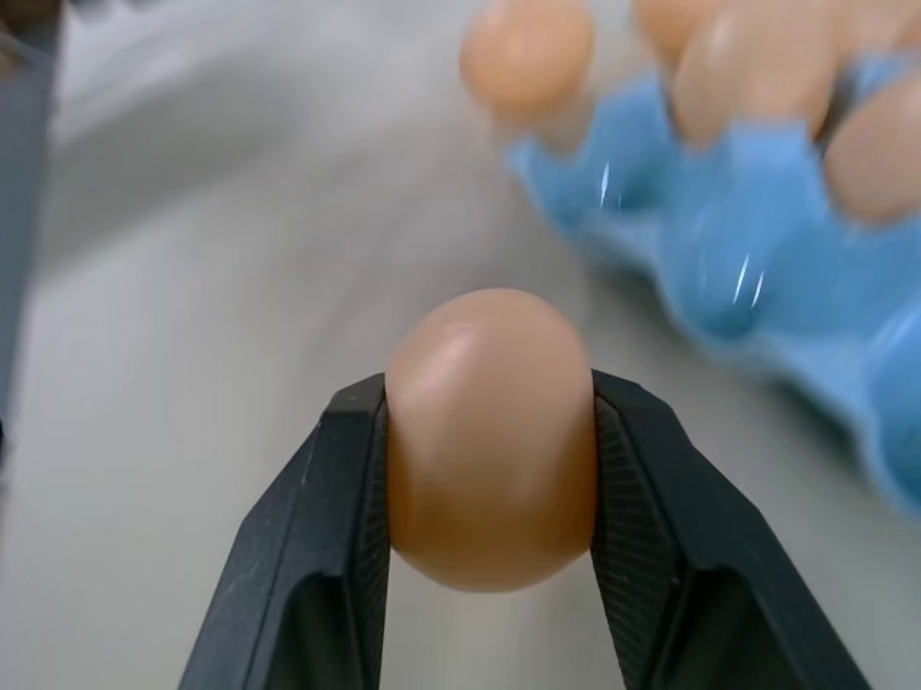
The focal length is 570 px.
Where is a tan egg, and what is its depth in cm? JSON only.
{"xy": [491, 394], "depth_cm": 7.7}
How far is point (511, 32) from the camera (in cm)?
20.4
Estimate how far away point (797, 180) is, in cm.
12.7
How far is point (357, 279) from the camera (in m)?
0.186
